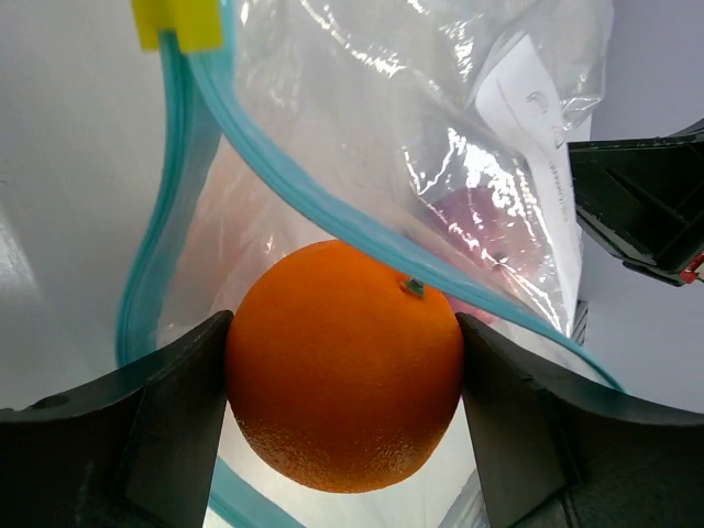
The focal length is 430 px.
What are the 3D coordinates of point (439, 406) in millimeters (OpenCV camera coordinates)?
(23, 37, 116)

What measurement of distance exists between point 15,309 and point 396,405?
0.10 m

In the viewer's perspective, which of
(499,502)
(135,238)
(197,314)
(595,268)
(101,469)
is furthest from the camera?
(595,268)

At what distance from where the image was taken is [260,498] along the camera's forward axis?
0.642 ft

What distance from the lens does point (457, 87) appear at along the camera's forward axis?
0.849 feet

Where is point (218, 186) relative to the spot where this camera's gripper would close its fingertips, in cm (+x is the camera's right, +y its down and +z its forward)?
(-4.6, -4.8, 0.1)

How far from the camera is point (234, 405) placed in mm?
119

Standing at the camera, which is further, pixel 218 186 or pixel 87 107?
pixel 218 186

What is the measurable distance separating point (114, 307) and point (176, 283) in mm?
21

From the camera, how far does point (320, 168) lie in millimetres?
185

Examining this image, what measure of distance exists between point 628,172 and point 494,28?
0.14 m

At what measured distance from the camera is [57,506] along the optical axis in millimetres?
60

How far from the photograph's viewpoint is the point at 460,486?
0.40 metres

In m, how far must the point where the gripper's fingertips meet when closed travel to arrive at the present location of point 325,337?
0.04

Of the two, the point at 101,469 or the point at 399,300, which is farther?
the point at 399,300

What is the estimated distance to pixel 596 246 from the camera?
659 millimetres

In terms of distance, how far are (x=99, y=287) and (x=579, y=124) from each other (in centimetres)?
52.5

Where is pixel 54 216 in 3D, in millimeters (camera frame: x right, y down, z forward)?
(-81, -14, 115)

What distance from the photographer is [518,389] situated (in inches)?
3.64

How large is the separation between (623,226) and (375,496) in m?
0.22

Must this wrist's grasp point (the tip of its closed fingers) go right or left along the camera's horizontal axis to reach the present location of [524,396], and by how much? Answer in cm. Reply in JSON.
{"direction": "right", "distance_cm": 3.8}

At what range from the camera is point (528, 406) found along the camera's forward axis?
3.44 inches

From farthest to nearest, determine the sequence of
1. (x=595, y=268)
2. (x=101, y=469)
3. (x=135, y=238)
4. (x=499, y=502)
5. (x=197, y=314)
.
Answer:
(x=595, y=268)
(x=197, y=314)
(x=135, y=238)
(x=499, y=502)
(x=101, y=469)

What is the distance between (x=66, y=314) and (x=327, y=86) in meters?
0.13

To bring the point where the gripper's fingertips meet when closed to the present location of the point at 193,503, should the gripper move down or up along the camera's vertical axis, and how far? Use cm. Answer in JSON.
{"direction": "down", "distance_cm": 3.9}

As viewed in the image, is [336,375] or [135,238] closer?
[336,375]

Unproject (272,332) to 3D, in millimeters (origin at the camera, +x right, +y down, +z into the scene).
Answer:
(-21, 17, 113)
